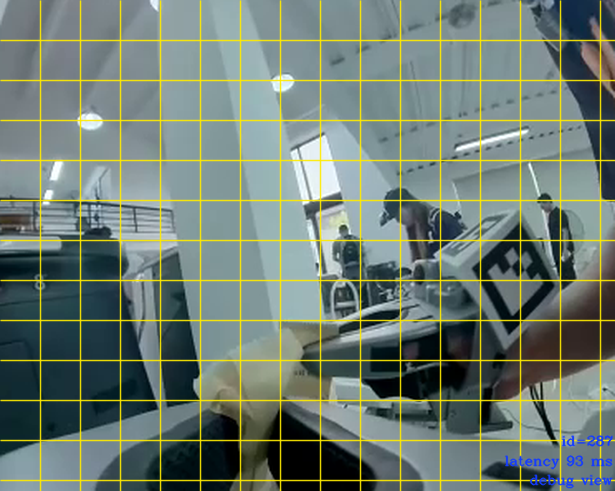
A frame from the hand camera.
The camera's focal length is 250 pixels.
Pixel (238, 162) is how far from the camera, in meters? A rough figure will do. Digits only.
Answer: 0.45
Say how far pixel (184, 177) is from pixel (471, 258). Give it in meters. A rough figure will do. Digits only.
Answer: 0.56
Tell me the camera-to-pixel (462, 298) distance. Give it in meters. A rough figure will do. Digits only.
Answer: 0.17
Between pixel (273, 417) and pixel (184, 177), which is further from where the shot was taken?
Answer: pixel (184, 177)
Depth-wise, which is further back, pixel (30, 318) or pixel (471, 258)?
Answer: pixel (30, 318)
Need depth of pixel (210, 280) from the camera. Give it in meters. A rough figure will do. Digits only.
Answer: 0.48
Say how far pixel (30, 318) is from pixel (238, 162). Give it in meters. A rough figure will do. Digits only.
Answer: 0.47
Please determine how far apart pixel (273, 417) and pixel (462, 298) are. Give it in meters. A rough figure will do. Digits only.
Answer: 0.16
